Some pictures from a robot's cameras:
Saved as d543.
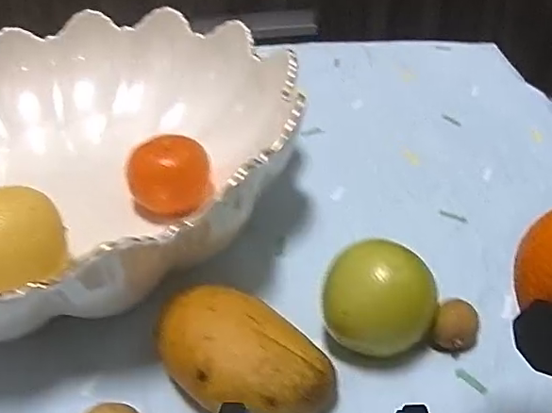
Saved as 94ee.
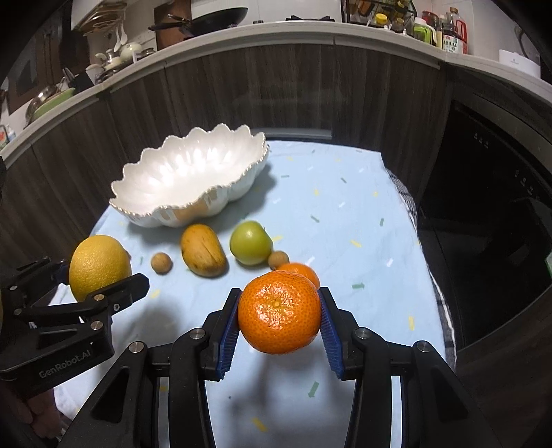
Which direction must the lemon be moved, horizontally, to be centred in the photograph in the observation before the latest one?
Right.
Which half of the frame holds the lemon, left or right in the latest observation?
Left.
